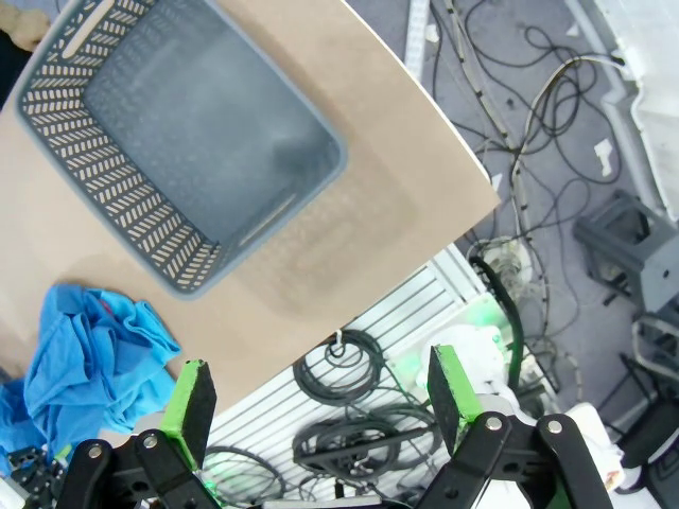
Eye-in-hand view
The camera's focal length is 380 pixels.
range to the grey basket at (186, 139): 41.4 cm
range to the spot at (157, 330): 50.3 cm
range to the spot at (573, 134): 123.5 cm
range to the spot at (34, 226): 45.1 cm
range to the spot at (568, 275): 147.0 cm
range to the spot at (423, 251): 47.7 cm
